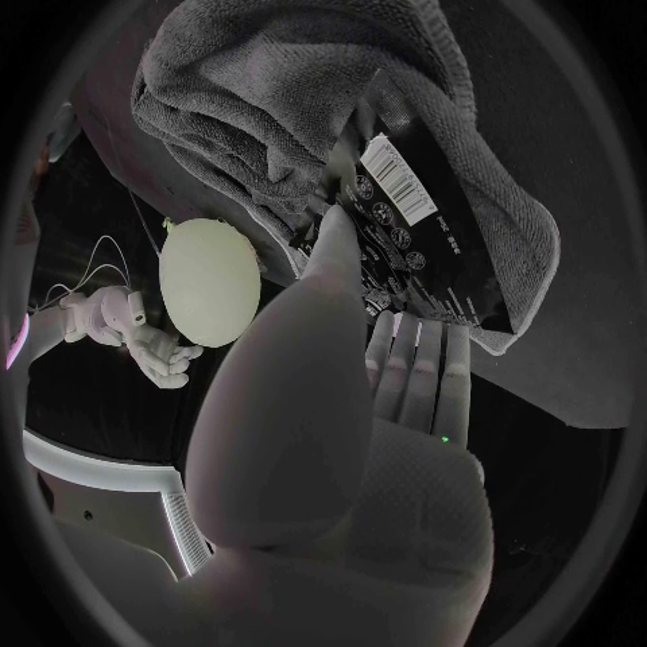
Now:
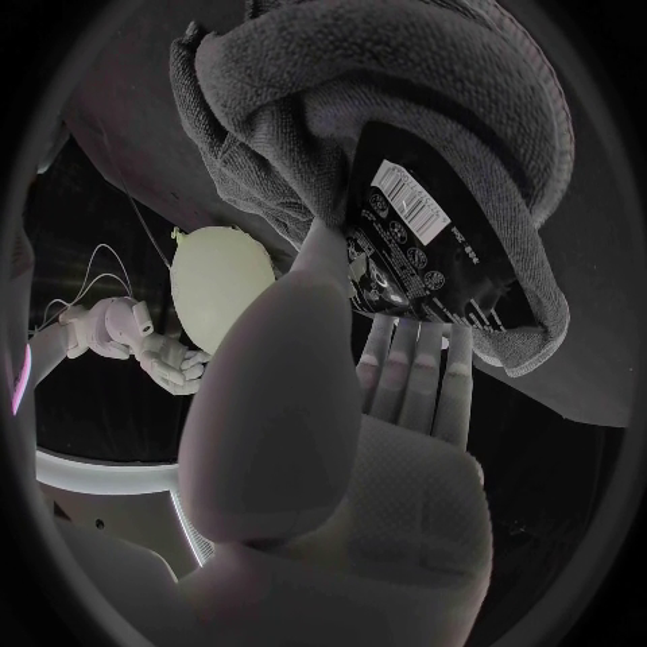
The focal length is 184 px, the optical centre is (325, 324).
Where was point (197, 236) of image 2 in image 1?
[186, 227]
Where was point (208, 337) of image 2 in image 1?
[192, 326]
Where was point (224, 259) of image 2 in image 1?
[210, 249]
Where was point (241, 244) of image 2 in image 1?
[228, 237]
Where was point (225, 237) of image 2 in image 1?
[213, 230]
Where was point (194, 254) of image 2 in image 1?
[184, 243]
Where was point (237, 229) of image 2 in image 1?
[224, 222]
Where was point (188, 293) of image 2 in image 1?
[174, 280]
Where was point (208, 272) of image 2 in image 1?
[194, 261]
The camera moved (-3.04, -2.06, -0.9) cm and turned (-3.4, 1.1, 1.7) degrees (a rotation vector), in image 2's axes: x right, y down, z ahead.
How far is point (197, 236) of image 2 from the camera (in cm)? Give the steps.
Match in image 1: (186, 227)
Lens distortion: too large to triangulate
Estimated depth ≈ 20.2 cm
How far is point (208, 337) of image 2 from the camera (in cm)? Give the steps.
Match in image 1: (192, 326)
Lens distortion: too large to triangulate
Estimated depth ≈ 23.0 cm
